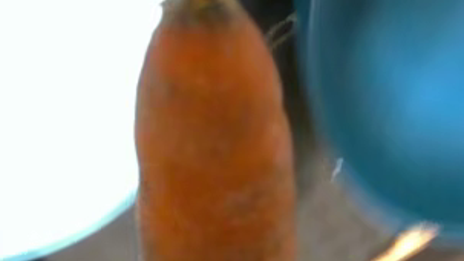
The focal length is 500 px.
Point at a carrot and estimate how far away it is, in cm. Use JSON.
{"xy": [215, 203], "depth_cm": 6.8}
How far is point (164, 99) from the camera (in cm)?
6.6
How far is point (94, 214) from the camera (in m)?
0.131
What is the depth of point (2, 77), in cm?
15.2
